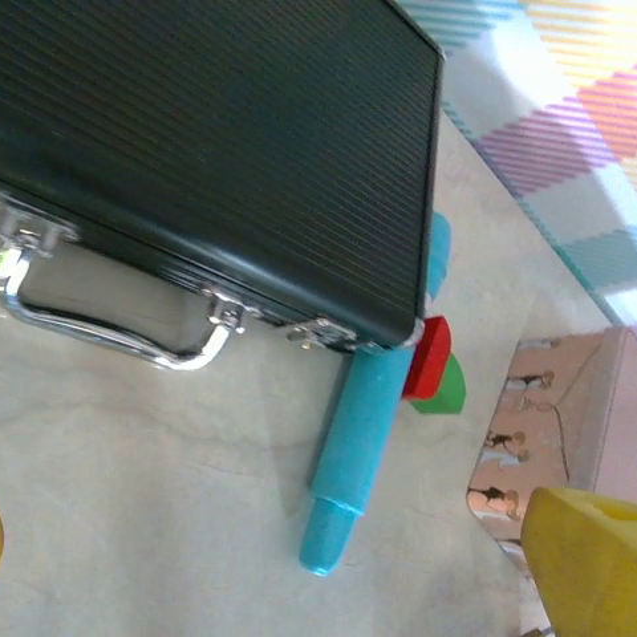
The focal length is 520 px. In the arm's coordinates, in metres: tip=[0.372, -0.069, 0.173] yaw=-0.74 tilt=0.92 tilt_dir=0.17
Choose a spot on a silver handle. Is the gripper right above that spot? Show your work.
Silver handle: at (92, 331)
Where the gripper would land: (20, 474)
Offset right in the picture ≈ 0.022 m
Offset up in the picture ≈ 0.061 m
Picture right, in the arm's axes = (cos(yaw), sin(yaw)) = (cos(-0.74), sin(-0.74)) = (0.738, -0.674)
Picture up, in the arm's axes = (-sin(yaw), cos(yaw)) = (0.674, 0.738)
Move = offset right × picture right + offset up × picture up = 0.022 × (0.738, -0.674) + 0.061 × (0.674, 0.738) = (0.057, 0.030) m
Goal = tip + move = (0.372, -0.069) + (0.057, 0.030) = (0.429, -0.039) m
Distance to move = √(0.057² + 0.030²) = 0.064 m
Lined up (within 0.02 m)? 0.064 ≥ 0.02, so no
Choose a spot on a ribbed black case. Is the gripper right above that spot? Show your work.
Ribbed black case: at (170, 146)
Where the gripper would land: (20, 474)
Offset right in the picture ≈ 0.025 m
Offset up in the picture ≈ 0.123 m
Picture right, in the arm's axes = (cos(yaw), sin(yaw)) = (cos(-0.74), sin(-0.74)) = (0.738, -0.674)
Picture up, in the arm's axes = (-sin(yaw), cos(yaw)) = (0.674, 0.738)
Move = offset right × picture right + offset up × picture up = 0.025 × (0.738, -0.674) + 0.123 × (0.674, 0.738) = (0.101, 0.074) m
Goal = tip + move = (0.372, -0.069) + (0.101, 0.074) = (0.473, 0.005) m
Distance to move = √(0.101² + 0.074²) = 0.125 m
Lined up (within 0.02 m)? 0.125 ≥ 0.02, so no
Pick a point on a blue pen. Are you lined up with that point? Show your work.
Blue pen: at (362, 426)
Where the gripper would land: (20, 474)
Offset right in the picture ≈ 0.171 m
Offset up in the picture ≈ 0.020 m
Picture right, in the arm's axes = (cos(yaw), sin(yaw)) = (cos(-0.74), sin(-0.74)) = (0.738, -0.674)
Picture up, in the arm's axes = (-sin(yaw), cos(yaw)) = (0.674, 0.738)
Move = offset right × picture right + offset up × picture up = 0.171 × (0.738, -0.674) + 0.020 × (0.674, 0.738) = (0.140, -0.100) m
Goal = tip + move = (0.372, -0.069) + (0.140, -0.100) = (0.512, -0.169) m
Distance to move = √(0.140² + (-0.100)²) = 0.172 m
Lined up (within 0.02 m)? 0.172 ≥ 0.02, so no
